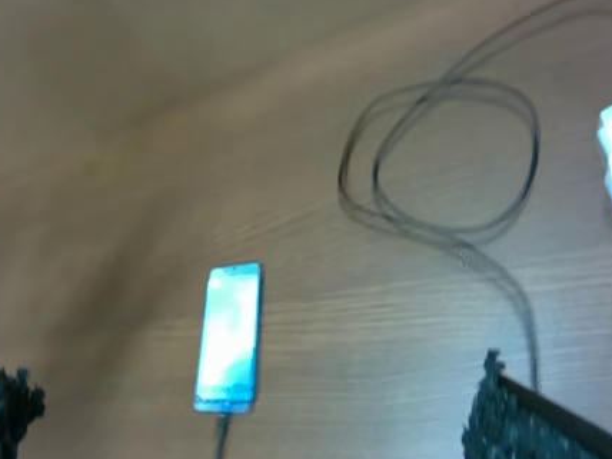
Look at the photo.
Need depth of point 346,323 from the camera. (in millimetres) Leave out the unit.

491

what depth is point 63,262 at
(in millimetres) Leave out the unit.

717

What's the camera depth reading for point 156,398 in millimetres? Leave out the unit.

546

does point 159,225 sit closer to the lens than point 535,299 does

No

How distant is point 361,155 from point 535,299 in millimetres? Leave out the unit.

243

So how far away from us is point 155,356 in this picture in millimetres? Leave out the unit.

571

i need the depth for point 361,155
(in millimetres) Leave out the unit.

567

